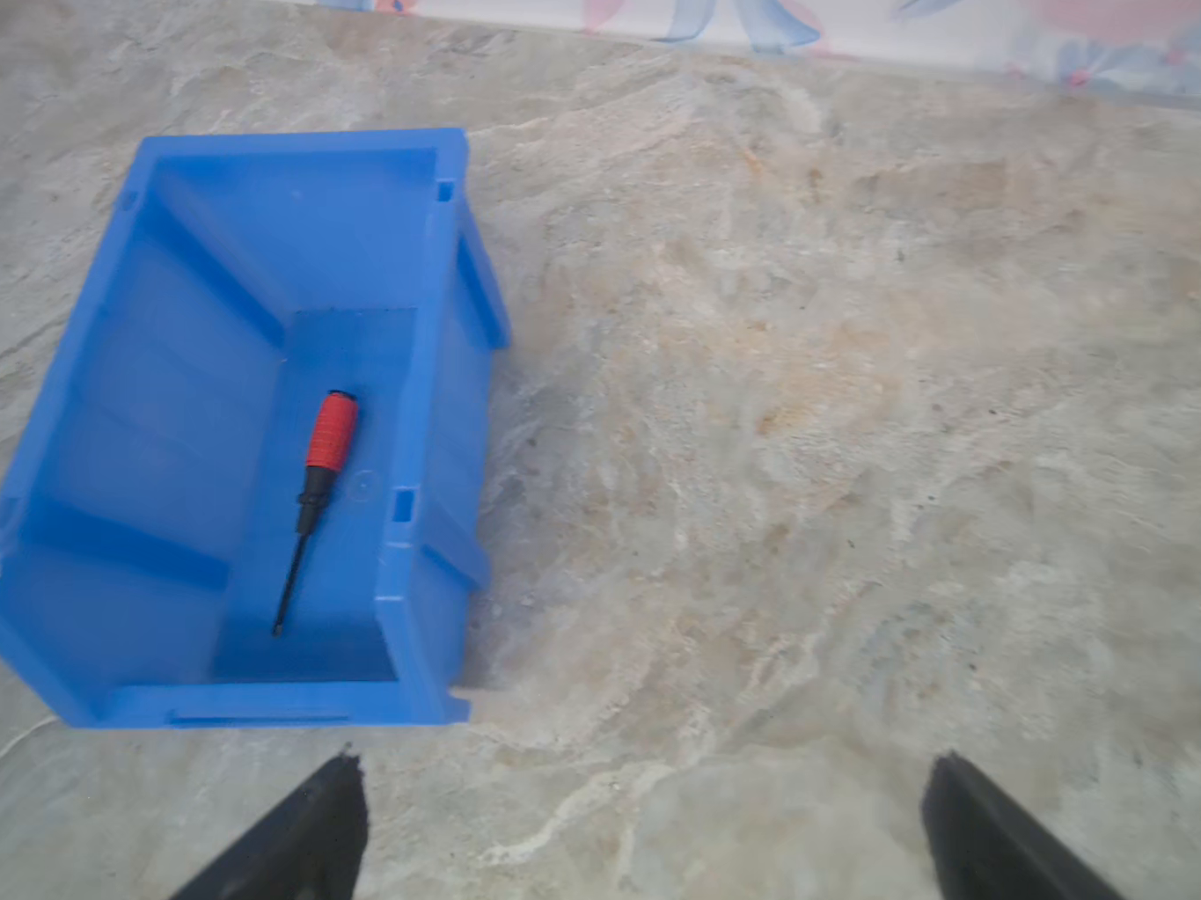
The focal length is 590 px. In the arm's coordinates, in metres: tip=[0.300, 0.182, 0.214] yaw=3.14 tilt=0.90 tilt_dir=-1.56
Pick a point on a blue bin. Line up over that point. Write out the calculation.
Blue bin: pixel (290, 274)
Spot straight below the gripper: (657, 757)
Error right in the picture ≈ -0.206 m
Error up in the picture ≈ 0.237 m
Picture right, in the arm's axes = (cos(yaw), sin(yaw)) = (cos(3.14), sin(3.14)) = (-1.000, 0.002)
Picture up, in the arm's axes = (-sin(yaw), cos(yaw)) = (-0.002, -1.000)
Move = error right * picture right + error up * picture up = -0.206 * (-1.000, 0.002) + 0.237 * (-0.002, -1.000) = (0.206, -0.237) m
New position = tip + move = (0.300, 0.182) + (0.206, -0.237) = (0.506, -0.055) m
Length of the move = sqrt(0.206^2 + (-0.237)^2) = 0.314 m
Lined up to begin with (within 0.02 m)? 0.314 >= 0.02, so no
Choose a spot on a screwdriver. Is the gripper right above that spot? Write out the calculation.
Screwdriver: pixel (337, 417)
Spot straight below the gripper: (657, 757)
Error right in the picture ≈ -0.173 m
Error up in the picture ≈ 0.160 m
Picture right, in the arm's axes = (cos(yaw), sin(yaw)) = (cos(3.14), sin(3.14)) = (-1.000, 0.002)
Picture up, in the arm's axes = (-sin(yaw), cos(yaw)) = (-0.002, -1.000)
Move = error right * picture right + error up * picture up = -0.173 * (-1.000, 0.002) + 0.160 * (-0.002, -1.000) = (0.173, -0.160) m
New position = tip + move = (0.300, 0.182) + (0.173, -0.160) = (0.473, 0.022) m
Length of the move = sqrt(0.173^2 + (-0.160)^2) = 0.236 m
Lined up (within 0.02 m)? 0.236 >= 0.02, so no
